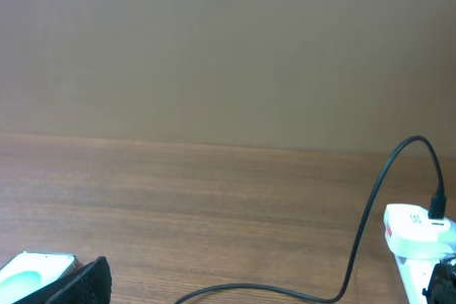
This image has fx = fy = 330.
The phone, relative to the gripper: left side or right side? left
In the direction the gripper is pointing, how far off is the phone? 18.1 cm
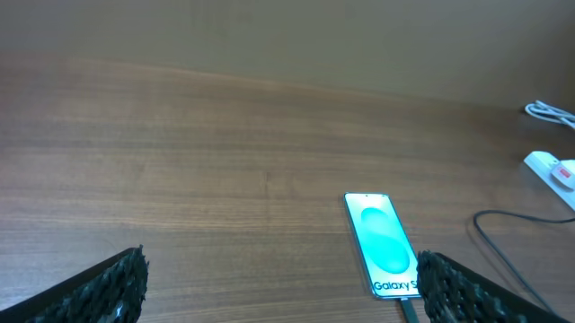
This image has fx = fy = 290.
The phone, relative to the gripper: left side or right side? right
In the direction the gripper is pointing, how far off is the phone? 19.8 cm
